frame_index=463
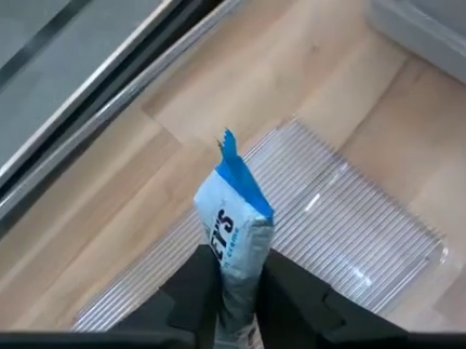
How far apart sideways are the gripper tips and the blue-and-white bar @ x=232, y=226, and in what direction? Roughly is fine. 3 millimetres left.
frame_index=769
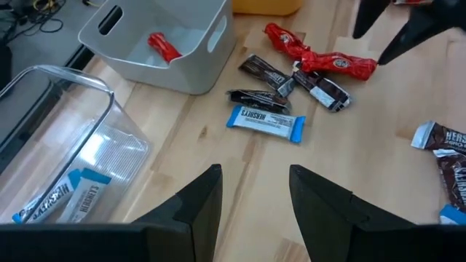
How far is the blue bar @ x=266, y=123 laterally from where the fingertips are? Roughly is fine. 26 millimetres right, approximately.
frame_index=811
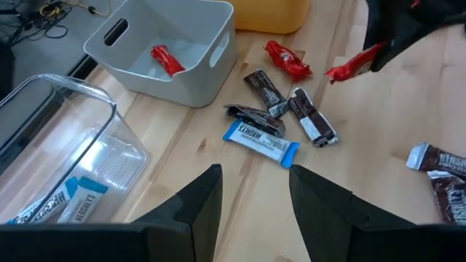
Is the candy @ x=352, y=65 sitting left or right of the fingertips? It's right for the candy @ x=352, y=65.
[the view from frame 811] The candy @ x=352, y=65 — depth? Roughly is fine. Maybe 246 millimetres.
